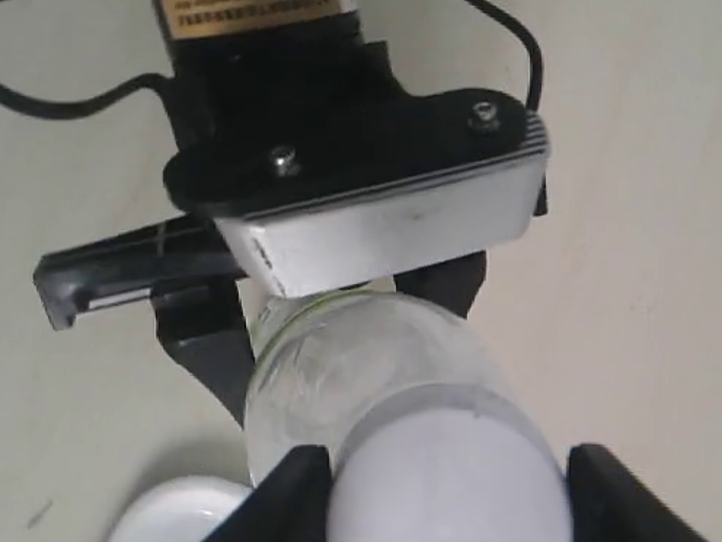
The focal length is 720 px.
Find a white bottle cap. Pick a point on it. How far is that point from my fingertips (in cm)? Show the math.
Where the fingertips would meet: pixel (451, 499), depth ≈ 12.0 cm
White bottle cap: pixel (451, 528), depth ≈ 9.8 cm
Forward = object depth − fingertip depth = 9.8 − 12.0 = -2.2 cm
Right of the fingertips ≈ 0.0 cm
Down from the fingertips ≈ -0.2 cm
Straight-line distance = √(forward² + right² + down²) = √((-2.2)² + 0.0² + (-0.2)²) = 2.2 cm
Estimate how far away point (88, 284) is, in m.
0.206
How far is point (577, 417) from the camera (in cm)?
39.8
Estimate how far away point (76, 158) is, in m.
0.297
